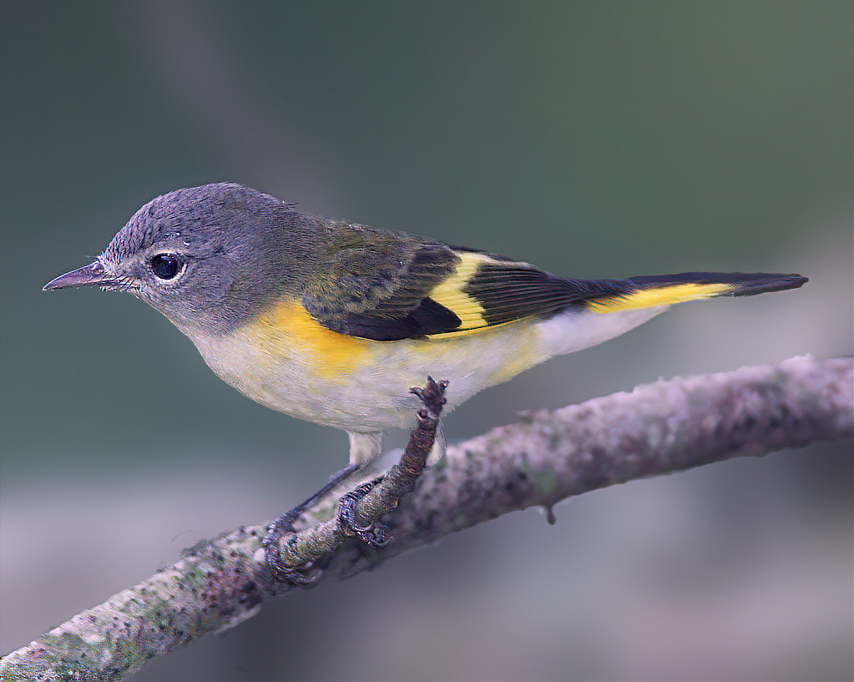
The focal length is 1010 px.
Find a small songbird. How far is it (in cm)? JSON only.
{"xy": [362, 305], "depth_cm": 16.2}
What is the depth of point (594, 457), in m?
0.187
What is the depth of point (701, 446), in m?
0.191
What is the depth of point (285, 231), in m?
0.172
